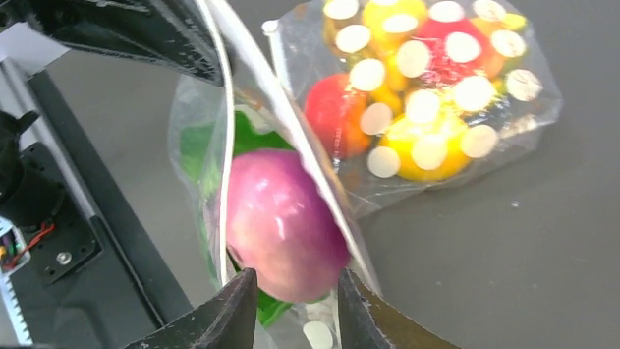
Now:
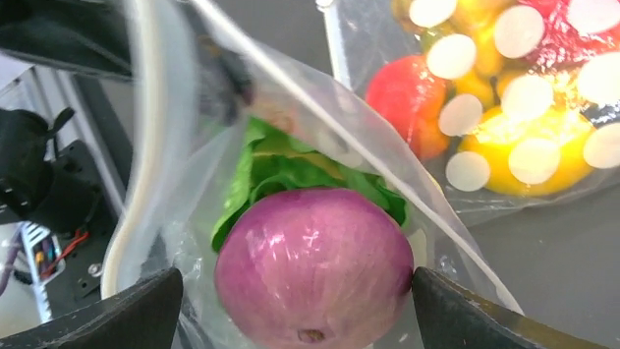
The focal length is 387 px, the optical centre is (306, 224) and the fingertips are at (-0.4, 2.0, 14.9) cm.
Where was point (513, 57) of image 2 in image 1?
[411, 77]
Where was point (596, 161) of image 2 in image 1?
[471, 153]
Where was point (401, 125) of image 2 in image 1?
[333, 127]
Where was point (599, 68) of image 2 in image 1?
[468, 86]
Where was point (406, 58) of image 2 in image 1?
[335, 75]
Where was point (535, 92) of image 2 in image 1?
[427, 102]
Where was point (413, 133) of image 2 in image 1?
[341, 133]
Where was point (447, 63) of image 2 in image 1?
[364, 79]
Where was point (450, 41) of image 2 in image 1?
[366, 64]
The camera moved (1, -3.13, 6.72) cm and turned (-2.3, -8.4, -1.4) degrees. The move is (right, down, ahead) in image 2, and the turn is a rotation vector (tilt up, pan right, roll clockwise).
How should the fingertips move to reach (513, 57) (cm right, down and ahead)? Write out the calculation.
Same point in image 1: (411, 77)
Lens distortion: small
Without the rotation = (411, 77) rotated by (2.3, 8.4, 1.4) degrees = (481, 54)
Parallax in x = 481 - 513 = -32 px
Pixels from centre = 481 - 306 = 175 px
Depth = (focal length × move right - pixels from centre × move ahead) / parallax = (387 × 1 - 175 × 6.72) / (-32) = (387 - 1176) / (-32) = -789 / (-32) = 24.7 cm
Right of the camera ≈ 13.4 cm
Down from the camera ≈ -10.9 cm
Offset = (right, down, depth) - fingertips = (13.4, -10.9, 24.7) - (-0.4, 2.0, 14.9) = (13.8, -12.9, 9.8) cm
Is that point where the fingertips would close? no
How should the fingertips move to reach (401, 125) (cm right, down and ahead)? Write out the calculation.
Same point in image 1: (333, 127)
Lens distortion: small
Without the rotation = (333, 127) rotated by (2.3, 8.4, 1.4) degrees = (394, 109)
Parallax in y = 109 - 125 = -16 px
Pixels from centre = 109 - 224 = -115 px
Depth = (focal length × move down - pixels from centre × move ahead) / parallax = (387 × (-3.13) - (-115) × 6.72) / (-16) = (-1211.31 - (-772.8)) / (-16) = -438.51 / (-16) = 27.4 cm
Right of the camera = (x - centre x) × depth / focal length = (401 - 306) × 27.4 / 387 = 6.7 cm
Down from the camera = (y - centre y) × depth / focal length = (125 - 224) × 27.4 / 387 = -7.0 cm
Offset = (right, down, depth) - fingertips = (6.7, -7.0, 27.4) - (-0.4, 2.0, 14.9) = (7.1, -9.0, 12.5) cm
Is that point where the fingertips would close? no
